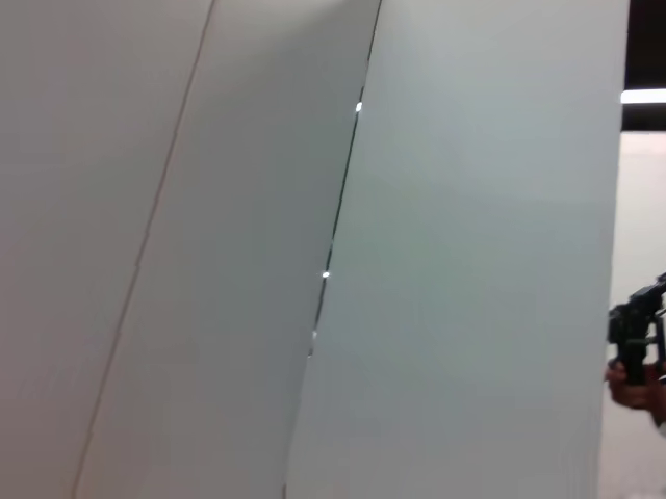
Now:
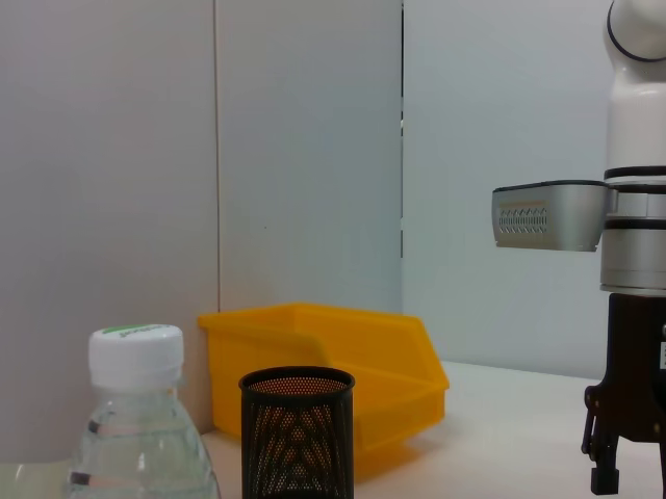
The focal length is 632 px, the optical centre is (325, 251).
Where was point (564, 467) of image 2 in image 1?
out of view
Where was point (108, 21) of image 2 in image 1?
[28, 205]
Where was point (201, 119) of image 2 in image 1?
[99, 329]
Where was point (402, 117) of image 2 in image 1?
[308, 356]
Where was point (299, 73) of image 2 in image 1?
[220, 295]
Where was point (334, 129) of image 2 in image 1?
[240, 359]
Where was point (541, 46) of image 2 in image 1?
[458, 324]
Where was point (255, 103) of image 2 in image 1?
[165, 320]
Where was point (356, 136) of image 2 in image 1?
[260, 370]
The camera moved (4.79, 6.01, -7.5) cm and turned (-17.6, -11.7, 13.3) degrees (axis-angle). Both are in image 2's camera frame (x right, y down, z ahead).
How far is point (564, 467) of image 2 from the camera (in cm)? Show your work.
Match in image 1: out of view, so can't triangulate
Depth by eye ≈ 55.8 cm
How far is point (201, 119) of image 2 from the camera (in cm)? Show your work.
Match in image 1: (99, 329)
Lens distortion: small
Without the rotation = (99, 329) rotated by (17.6, 11.7, -13.3) degrees = (237, 168)
Parallax in y = 168 - 119 = 49 px
Pixels from centre = 168 - 251 = -83 px
Depth = (focal length × move down - pixels from centre × move ahead) / parallax = (632 × 6.01 - (-83) × (-7.5)) / 49 = (3798.32 - 622.5) / 49 = 3175.82 / 49 = 64.8 cm
